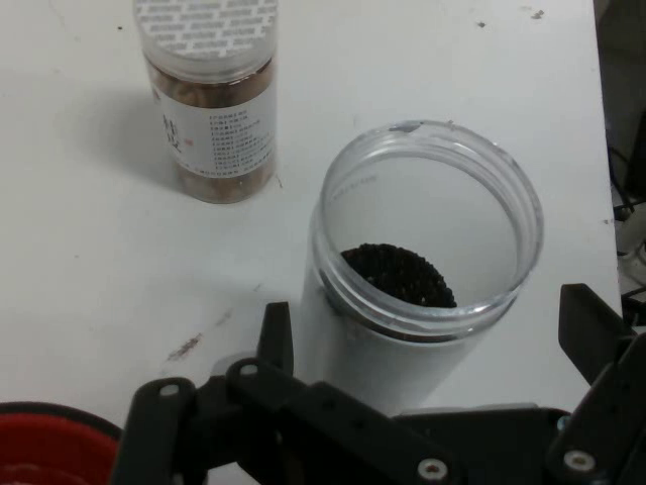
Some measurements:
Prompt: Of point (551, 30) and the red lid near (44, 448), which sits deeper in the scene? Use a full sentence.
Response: Looking at point (551, 30) and the red lid near (44, 448), the one further back is point (551, 30).

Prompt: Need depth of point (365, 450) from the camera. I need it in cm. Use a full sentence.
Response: In camera coordinates, point (365, 450) has a depth of 9.9 cm.

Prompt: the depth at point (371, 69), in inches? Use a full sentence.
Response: Measured from the camera, point (371, 69) is 16.5 in away.

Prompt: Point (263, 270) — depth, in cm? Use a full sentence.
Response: The distance from the camera to point (263, 270) is 34.4 cm.

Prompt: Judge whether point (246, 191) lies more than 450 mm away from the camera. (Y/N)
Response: N

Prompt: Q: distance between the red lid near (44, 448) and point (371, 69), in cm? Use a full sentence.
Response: Measured point to point, the red lid near (44, 448) and point (371, 69) are 30.2 cm apart.

